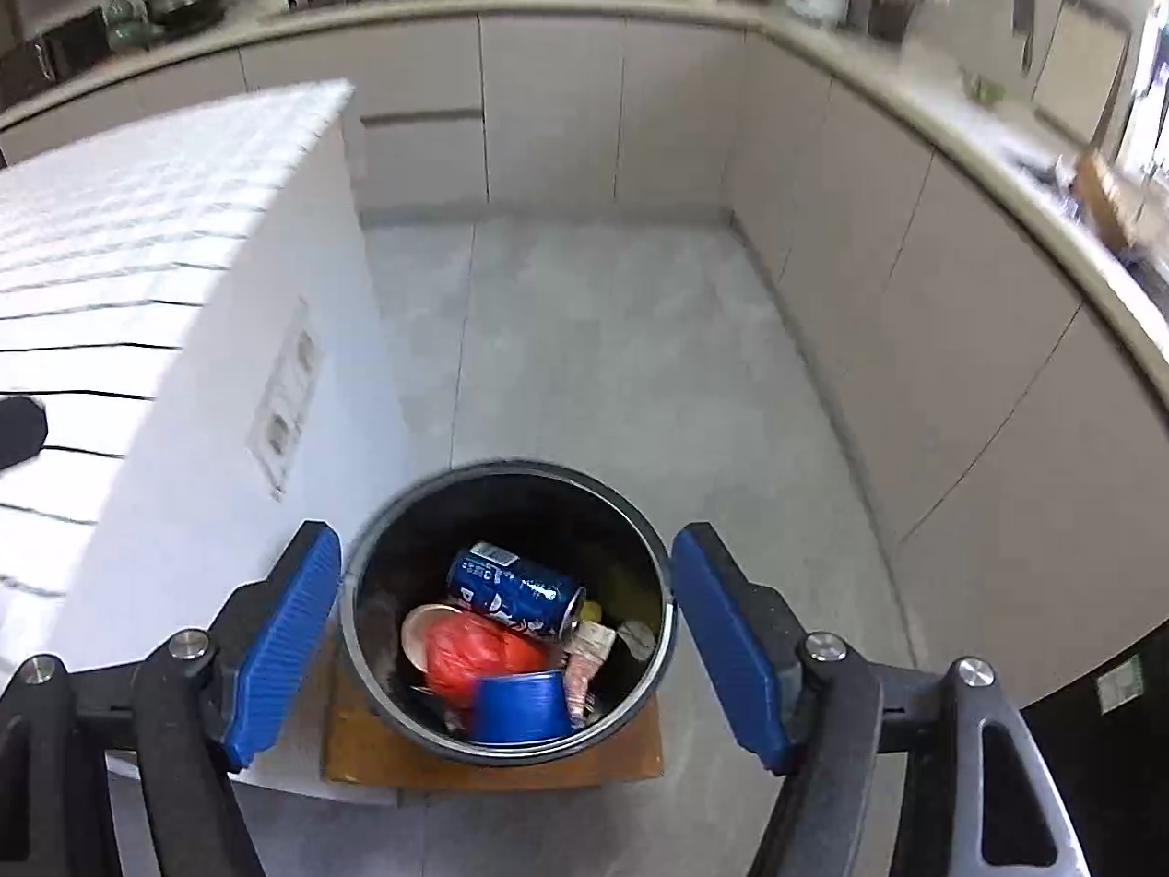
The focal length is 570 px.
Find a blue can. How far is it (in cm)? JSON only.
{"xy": [513, 582], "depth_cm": 46.3}
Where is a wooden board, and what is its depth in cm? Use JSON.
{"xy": [628, 752], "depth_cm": 48.9}
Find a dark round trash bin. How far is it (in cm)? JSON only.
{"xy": [508, 471], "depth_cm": 44.1}
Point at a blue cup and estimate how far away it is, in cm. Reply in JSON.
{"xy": [522, 706], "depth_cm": 37.1}
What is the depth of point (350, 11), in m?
1.389
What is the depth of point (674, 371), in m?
1.449
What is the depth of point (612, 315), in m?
1.614
